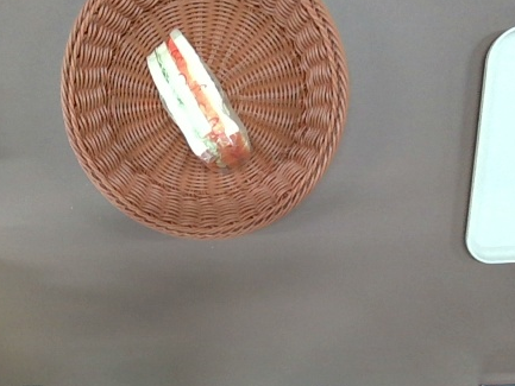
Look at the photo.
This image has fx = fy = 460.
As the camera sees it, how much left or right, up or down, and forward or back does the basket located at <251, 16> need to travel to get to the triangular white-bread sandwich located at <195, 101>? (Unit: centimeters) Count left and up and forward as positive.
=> (5.6, -10.8, -5.5)
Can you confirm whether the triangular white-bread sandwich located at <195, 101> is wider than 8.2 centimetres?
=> no
